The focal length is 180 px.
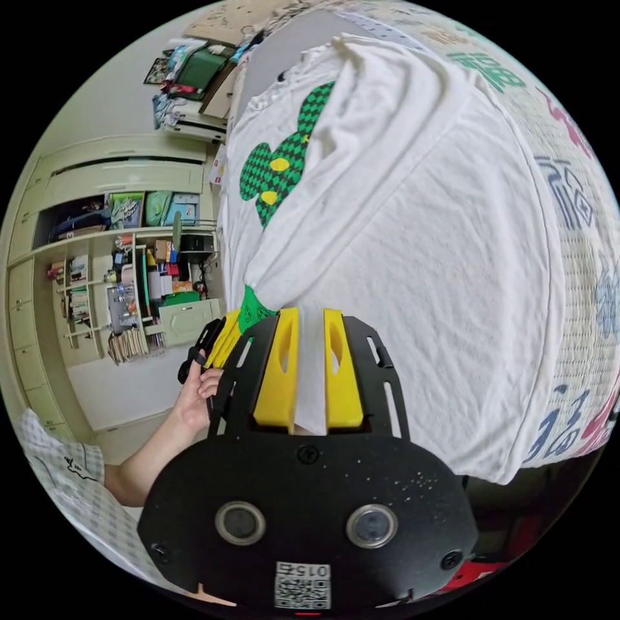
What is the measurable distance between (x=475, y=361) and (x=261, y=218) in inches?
14.57

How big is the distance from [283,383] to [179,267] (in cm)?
246.1

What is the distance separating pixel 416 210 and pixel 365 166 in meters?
0.073

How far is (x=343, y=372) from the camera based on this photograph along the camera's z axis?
7.7 cm

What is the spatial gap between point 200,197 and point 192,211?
19.6 centimetres

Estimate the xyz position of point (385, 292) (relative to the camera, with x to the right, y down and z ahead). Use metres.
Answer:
(0.074, -0.025, 0.178)

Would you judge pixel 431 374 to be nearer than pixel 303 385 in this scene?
Yes

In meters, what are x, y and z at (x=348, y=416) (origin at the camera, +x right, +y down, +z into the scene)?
(0.013, 0.037, 0.061)

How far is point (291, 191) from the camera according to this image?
0.226 m

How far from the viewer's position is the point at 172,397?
74.79 inches

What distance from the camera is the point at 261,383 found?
0.073m

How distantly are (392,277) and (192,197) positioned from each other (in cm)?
248.4

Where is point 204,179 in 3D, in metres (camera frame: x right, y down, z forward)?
(-1.291, -1.624, 1.587)

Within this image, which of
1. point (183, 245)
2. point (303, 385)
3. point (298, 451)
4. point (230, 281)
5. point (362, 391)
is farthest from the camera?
point (183, 245)

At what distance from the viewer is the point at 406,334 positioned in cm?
16.9

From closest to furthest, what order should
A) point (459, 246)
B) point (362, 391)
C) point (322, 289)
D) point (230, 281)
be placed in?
1. point (362, 391)
2. point (459, 246)
3. point (322, 289)
4. point (230, 281)

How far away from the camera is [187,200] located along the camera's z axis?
1.580m

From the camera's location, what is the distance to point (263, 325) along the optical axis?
0.103 m

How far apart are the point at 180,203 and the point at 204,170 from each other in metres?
0.519

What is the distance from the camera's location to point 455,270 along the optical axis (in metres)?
0.127

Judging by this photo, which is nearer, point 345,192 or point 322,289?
point 345,192

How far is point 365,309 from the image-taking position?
197 millimetres

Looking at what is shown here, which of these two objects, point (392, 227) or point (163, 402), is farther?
point (163, 402)
